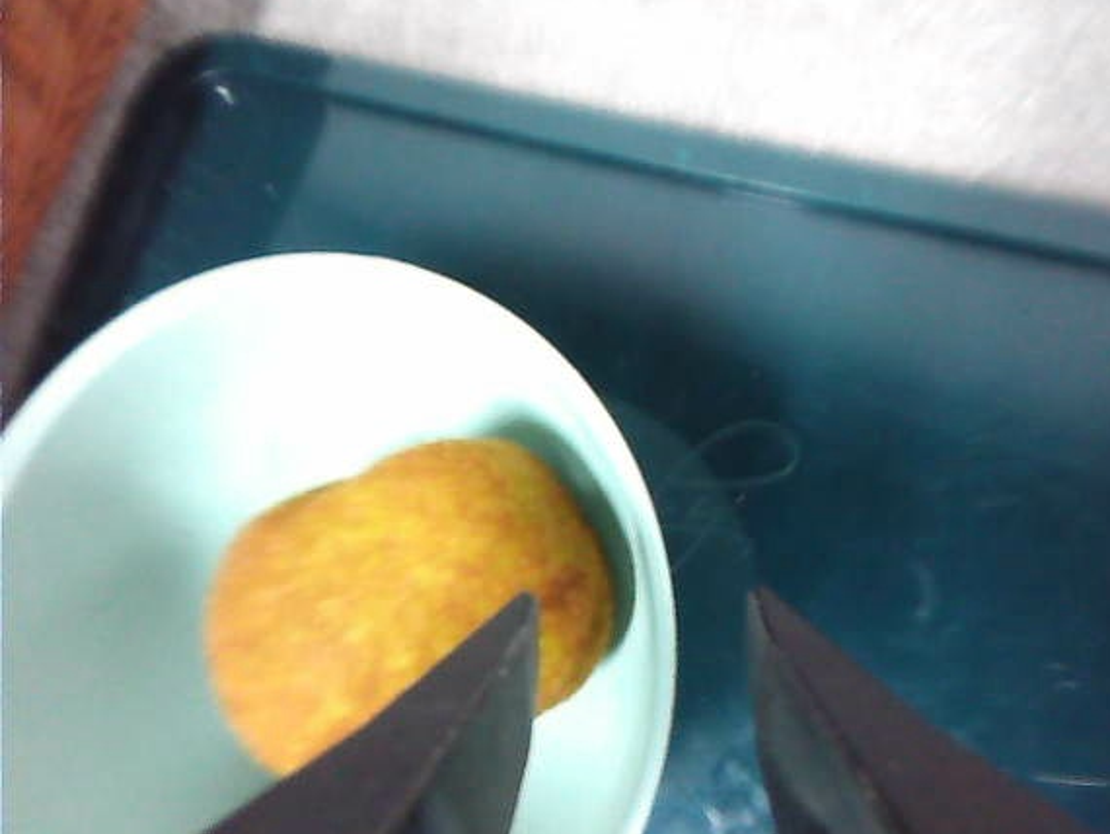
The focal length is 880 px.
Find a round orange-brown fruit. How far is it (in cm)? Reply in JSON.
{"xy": [400, 599], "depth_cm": 13.6}
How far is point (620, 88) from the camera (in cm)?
20.2
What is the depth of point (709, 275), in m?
0.19
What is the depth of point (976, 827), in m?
0.07
